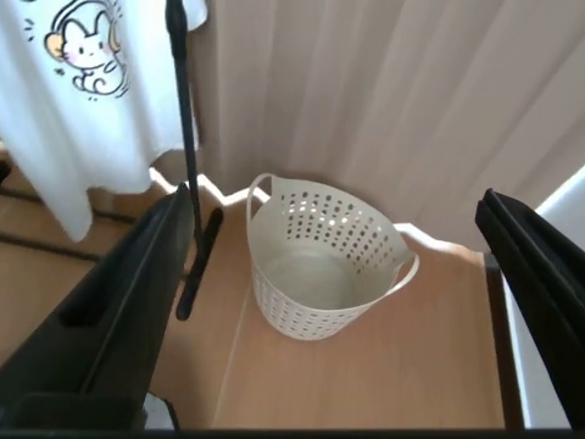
Input: The spot at pixel <452, 98> is how far from the camera, in millimetres?
Output: 947 millimeters
Input: hey which is further back, the spot at pixel <512, 323> or the spot at pixel <535, 131>
Output: The spot at pixel <512, 323>
Input: If I'm looking through this camera, how far away is the spot at pixel <260, 81>, in millimetres?
Output: 1027 millimeters
Input: Q: distance between the spot at pixel <245, 416> and the spot at pixel <535, 131>, in millimetres?
Output: 1039 millimeters
Input: Looking at this photo, what's the depth of the spot at pixel <24, 192>, in millimetres?
Output: 1294 millimeters
Input: Depth comparison between the spot at pixel <433, 307> and the spot at pixel <245, 416>: which is farther?
Output: The spot at pixel <433, 307>
Input: Estimate the real-world distance between the spot at pixel <260, 81> and the spot at pixel <433, 307>. Report lengths in millimetres.
Output: 882 millimeters
